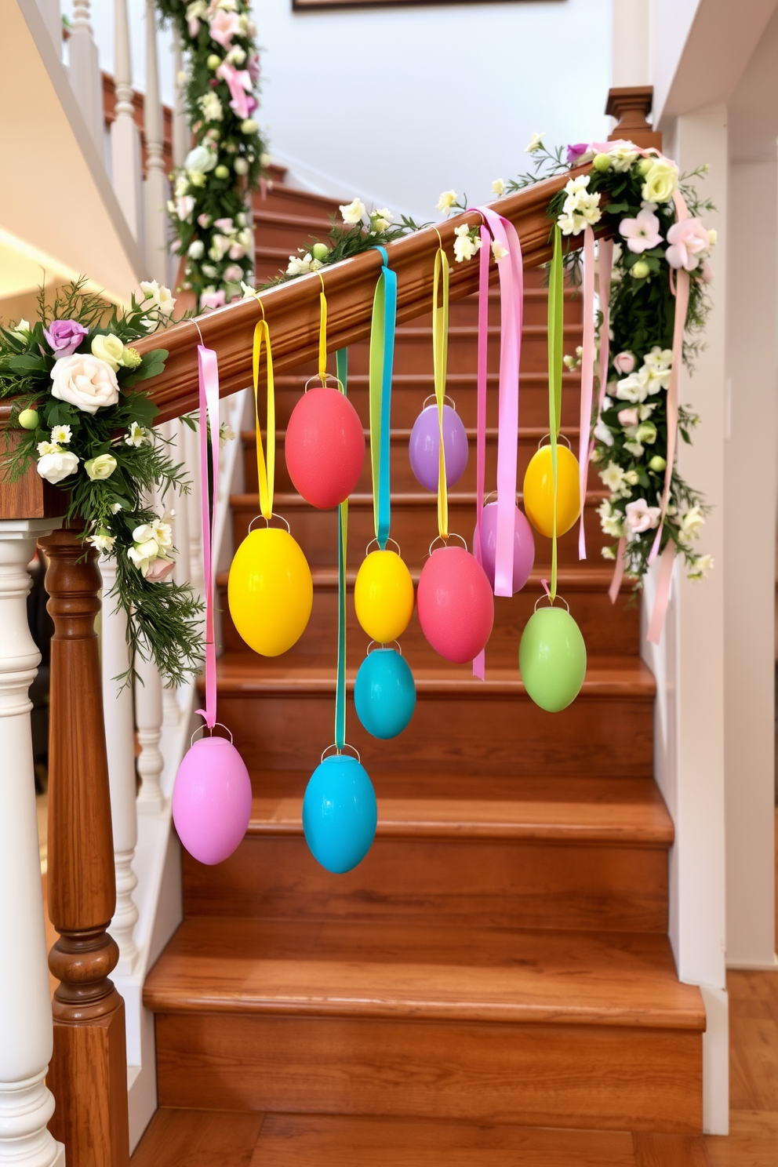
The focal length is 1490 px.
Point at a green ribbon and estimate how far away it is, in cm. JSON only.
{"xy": [342, 580], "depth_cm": 205.2}
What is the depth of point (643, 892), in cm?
310.4
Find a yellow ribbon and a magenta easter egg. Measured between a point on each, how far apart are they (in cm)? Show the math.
Yellow ribbon: pixel (440, 377), depth ≈ 200.4 cm
Magenta easter egg: pixel (211, 800), depth ≈ 184.5 cm
Difference in the image plane ≈ 61.7 cm
Depth difference = 200.4 - 184.5 = 15.9 cm
Distance = √(difference in the image plane² + depth difference²) = √(61.7² + 15.9²) = 63.7 cm
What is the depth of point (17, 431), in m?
1.857
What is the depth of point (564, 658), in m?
1.943
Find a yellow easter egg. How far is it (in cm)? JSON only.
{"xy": [270, 590], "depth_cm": 181.5}
